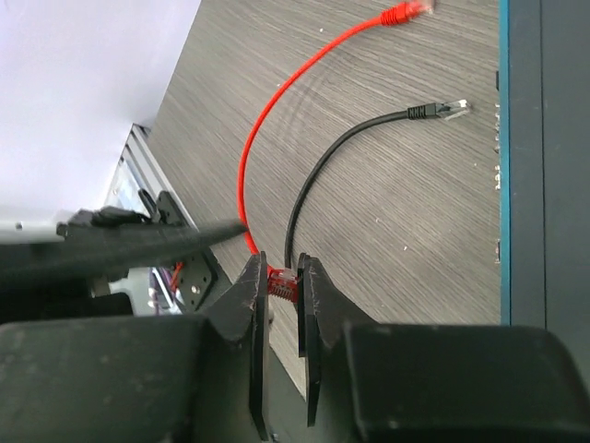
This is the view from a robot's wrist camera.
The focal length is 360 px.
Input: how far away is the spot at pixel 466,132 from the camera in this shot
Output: That's 25.6 centimeters.
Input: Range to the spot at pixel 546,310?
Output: Its depth is about 17.9 centimeters.
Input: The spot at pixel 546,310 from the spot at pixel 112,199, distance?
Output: About 73.9 centimeters, straight-line.
